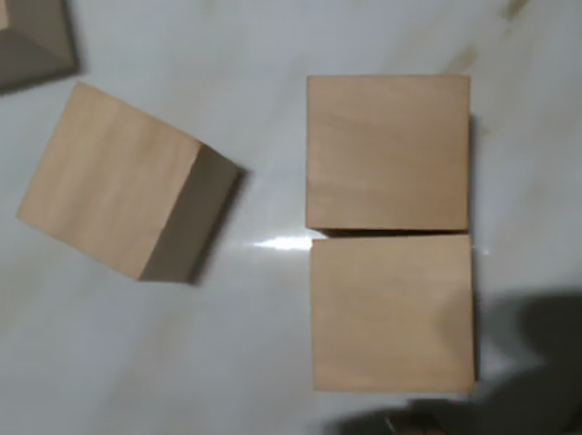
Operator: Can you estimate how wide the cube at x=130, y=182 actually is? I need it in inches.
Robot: 2.5
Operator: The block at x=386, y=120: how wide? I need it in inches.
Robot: 1.9
